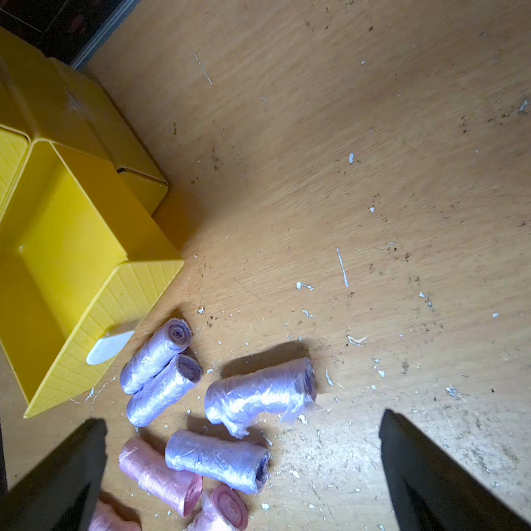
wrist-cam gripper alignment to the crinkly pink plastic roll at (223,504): 1.4 centimeters left, then 23.9 centimeters down.
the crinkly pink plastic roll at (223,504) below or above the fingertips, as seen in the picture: Below.
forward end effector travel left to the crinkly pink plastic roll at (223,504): 9.9 centimeters.
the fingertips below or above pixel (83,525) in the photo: Above.
